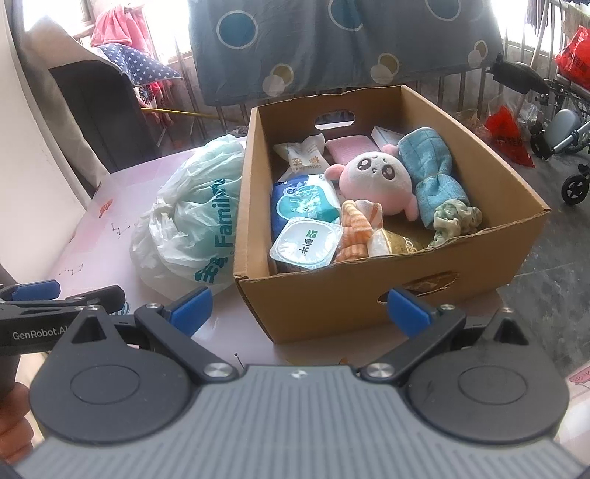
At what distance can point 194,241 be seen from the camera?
318mm

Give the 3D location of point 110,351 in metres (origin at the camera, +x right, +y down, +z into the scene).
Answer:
(-0.052, 0.032, 0.057)

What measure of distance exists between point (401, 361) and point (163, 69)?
3.732 ft

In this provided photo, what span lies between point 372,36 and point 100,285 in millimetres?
1460

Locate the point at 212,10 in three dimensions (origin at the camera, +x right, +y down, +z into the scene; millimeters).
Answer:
(-445, -1141, 997)

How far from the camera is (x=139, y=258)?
33.0 cm

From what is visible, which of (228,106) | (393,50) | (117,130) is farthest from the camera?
(228,106)

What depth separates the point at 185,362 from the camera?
61 mm

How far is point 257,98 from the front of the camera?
1.38 metres

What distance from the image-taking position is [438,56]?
1.08 meters

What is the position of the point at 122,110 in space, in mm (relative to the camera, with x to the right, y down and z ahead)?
(-647, -455, 773)

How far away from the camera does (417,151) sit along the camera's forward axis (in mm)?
361

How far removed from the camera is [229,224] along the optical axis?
336mm

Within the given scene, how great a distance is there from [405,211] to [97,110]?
920 mm

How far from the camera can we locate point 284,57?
1198mm

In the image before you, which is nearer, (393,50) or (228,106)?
(393,50)

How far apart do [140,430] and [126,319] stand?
0.05 meters

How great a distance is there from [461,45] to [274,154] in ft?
4.39

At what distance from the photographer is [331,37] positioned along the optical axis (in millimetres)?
1101

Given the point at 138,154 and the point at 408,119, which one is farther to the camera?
the point at 138,154

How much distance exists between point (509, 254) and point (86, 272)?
0.65 metres

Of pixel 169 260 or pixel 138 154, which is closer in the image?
pixel 169 260

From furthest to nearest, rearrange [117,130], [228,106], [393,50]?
[228,106], [393,50], [117,130]
